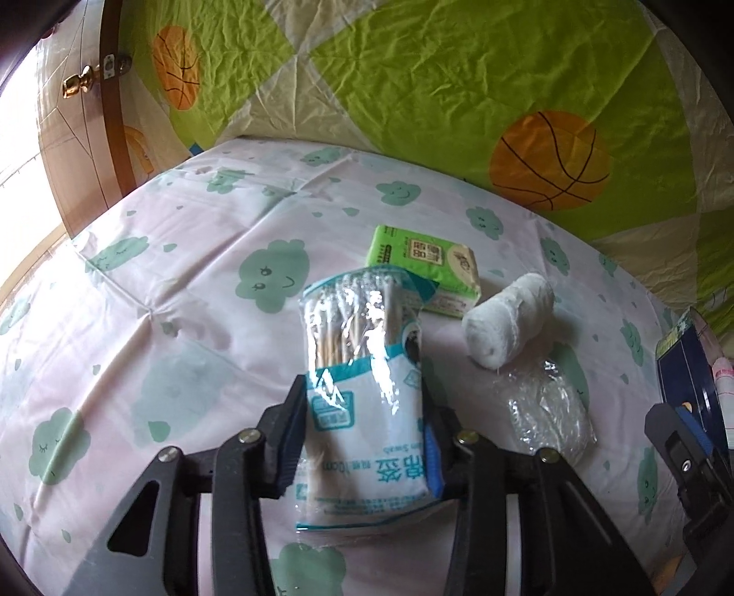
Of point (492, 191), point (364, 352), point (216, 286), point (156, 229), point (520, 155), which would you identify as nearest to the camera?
point (364, 352)

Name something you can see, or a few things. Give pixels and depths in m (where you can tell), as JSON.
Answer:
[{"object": "crumpled clear plastic bag", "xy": [548, 415]}, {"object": "white gauze roll", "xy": [507, 321], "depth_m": 0.130}, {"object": "green tissue pack", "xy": [425, 271]}, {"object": "brass knob", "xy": [76, 85]}]

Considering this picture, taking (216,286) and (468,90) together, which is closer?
(216,286)

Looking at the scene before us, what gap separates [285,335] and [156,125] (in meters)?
0.599

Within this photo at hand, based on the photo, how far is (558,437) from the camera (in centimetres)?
12.1

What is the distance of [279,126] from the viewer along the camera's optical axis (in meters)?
0.318

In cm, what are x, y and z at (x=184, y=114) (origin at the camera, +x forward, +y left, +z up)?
(32.0, 29.9, 34.2)

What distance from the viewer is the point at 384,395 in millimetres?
92

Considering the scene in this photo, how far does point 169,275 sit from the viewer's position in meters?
0.160

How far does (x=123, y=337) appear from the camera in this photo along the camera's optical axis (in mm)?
124

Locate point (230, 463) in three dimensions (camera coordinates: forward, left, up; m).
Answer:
(0.062, 0.035, -0.040)

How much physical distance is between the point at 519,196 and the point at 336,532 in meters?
0.369

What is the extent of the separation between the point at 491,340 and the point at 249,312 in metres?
0.132

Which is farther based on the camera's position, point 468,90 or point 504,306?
point 468,90

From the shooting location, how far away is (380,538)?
0.289 feet

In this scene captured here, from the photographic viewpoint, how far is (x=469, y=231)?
245 mm

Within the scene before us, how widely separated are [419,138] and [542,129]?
0.146 metres

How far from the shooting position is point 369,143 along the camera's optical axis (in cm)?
30.8
